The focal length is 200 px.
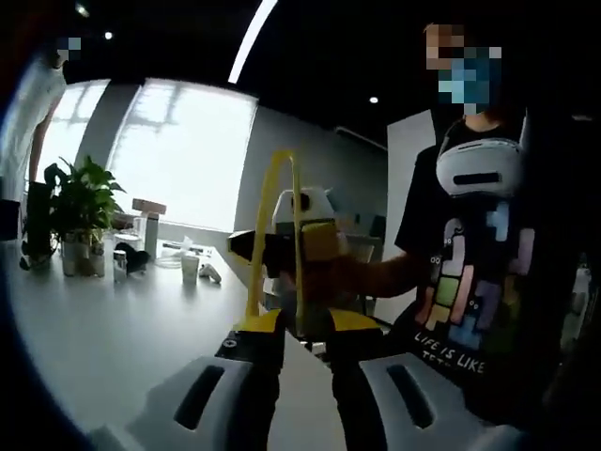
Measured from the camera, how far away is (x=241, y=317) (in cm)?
41.4

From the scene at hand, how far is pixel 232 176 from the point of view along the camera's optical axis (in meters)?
2.115

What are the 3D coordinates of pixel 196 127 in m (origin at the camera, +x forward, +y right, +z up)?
(1.842, -1.275, 1.108)

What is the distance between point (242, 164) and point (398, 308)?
2.336 m

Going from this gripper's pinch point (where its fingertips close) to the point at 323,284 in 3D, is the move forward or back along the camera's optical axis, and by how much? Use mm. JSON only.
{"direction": "forward", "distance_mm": 115}

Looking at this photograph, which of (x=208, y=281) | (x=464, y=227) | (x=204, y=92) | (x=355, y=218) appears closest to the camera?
(x=464, y=227)

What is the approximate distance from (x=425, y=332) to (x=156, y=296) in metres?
0.597

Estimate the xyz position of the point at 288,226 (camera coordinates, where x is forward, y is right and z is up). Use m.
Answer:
(0.229, -0.021, -0.005)

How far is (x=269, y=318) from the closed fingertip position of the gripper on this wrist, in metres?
0.031

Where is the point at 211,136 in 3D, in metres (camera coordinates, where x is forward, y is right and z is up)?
(1.948, -1.100, 0.998)

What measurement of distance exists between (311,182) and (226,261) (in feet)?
4.797

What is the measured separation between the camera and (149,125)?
1534 mm

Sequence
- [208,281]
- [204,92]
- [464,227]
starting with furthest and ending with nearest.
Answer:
[204,92], [208,281], [464,227]

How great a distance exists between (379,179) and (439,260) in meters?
3.269

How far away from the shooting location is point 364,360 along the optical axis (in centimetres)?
6.4

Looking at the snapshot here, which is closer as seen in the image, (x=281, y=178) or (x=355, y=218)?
(x=281, y=178)

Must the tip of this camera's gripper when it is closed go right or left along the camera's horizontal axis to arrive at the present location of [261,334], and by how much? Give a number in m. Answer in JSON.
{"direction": "left", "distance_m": 0.019}

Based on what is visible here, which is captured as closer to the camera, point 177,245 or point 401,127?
point 177,245

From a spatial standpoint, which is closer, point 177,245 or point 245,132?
point 177,245

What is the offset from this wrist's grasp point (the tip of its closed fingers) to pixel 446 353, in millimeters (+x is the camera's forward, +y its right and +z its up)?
(41, 186, -121)

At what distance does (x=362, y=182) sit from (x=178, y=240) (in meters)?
2.703

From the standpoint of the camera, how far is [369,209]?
3.105 metres

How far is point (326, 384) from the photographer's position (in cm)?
21.2

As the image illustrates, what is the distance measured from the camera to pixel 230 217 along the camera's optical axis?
2125 millimetres

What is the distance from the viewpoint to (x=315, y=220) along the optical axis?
0.747ft

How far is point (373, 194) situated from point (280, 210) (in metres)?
3.170

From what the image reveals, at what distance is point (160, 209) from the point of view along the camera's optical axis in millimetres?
1305
